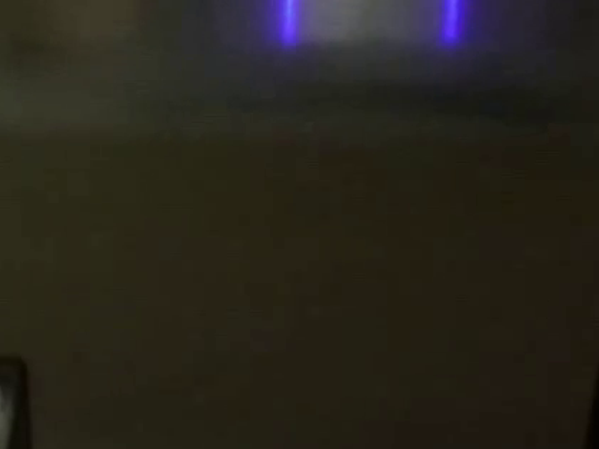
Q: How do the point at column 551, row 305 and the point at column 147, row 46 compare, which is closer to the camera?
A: The point at column 147, row 46.
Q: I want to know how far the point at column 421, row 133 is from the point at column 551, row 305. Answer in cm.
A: 5.9 cm.
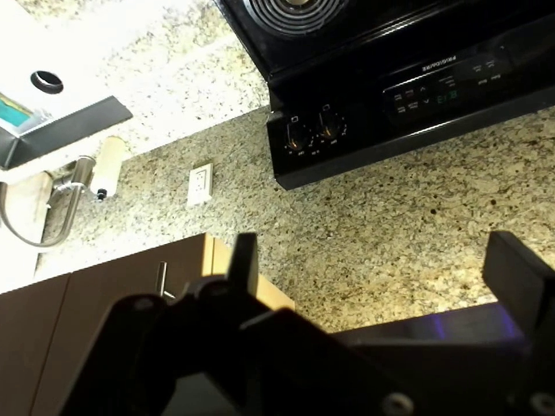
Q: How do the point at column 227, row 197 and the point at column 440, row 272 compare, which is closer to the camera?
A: The point at column 440, row 272.
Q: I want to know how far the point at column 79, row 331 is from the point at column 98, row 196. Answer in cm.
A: 57.2 cm.
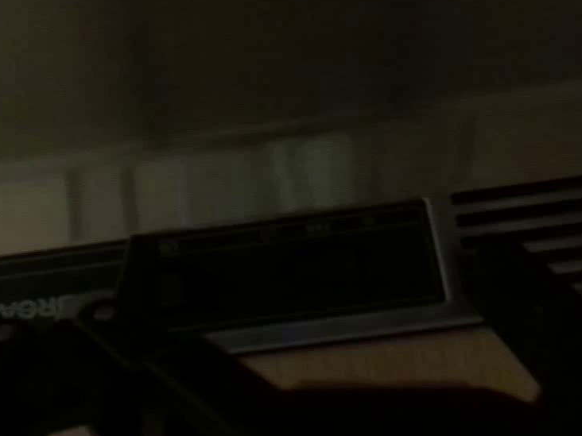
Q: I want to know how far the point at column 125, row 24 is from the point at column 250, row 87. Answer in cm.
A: 4.0 cm.
